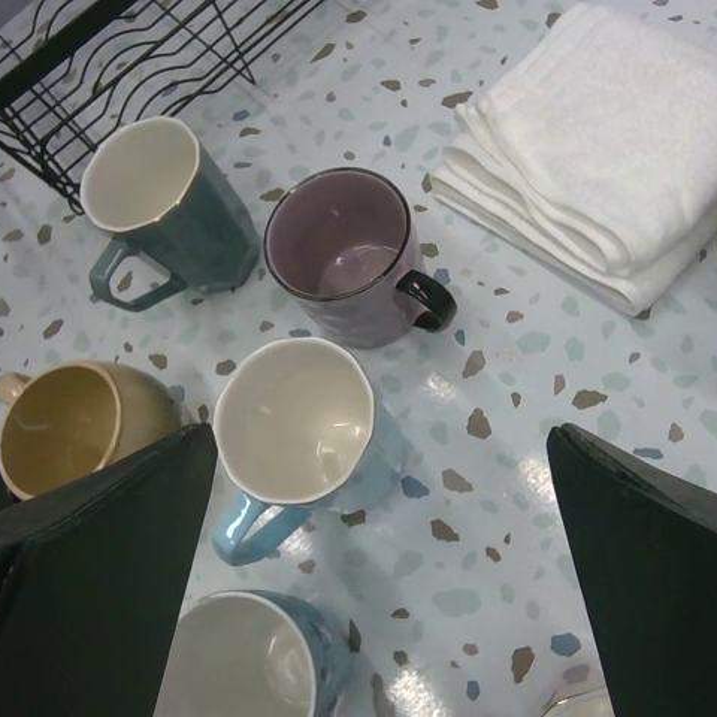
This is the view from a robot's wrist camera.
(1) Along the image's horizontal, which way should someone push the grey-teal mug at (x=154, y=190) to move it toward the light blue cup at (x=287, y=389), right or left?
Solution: right
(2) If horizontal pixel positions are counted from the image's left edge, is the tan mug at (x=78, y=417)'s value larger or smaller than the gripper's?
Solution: smaller
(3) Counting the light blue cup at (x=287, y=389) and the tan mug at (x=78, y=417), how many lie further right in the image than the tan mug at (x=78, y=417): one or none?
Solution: one
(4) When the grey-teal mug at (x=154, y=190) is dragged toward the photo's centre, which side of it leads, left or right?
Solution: right
